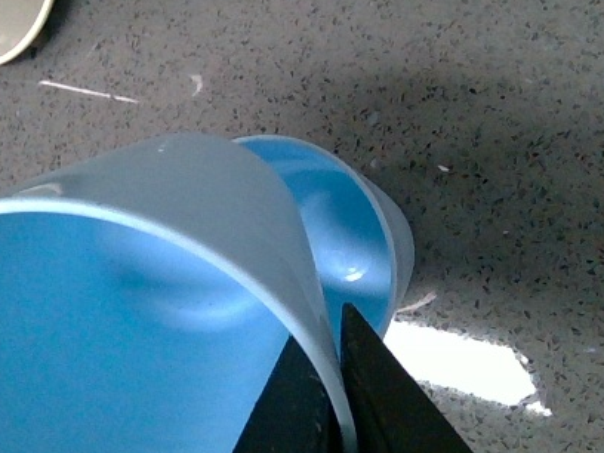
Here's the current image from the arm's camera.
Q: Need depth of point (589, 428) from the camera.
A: approximately 21.5 cm
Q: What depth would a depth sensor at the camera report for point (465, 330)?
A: approximately 22.9 cm
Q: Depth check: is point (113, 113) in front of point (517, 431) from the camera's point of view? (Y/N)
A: N
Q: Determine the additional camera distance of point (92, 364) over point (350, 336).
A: approximately 4.9 cm
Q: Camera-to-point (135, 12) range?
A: approximately 28.1 cm
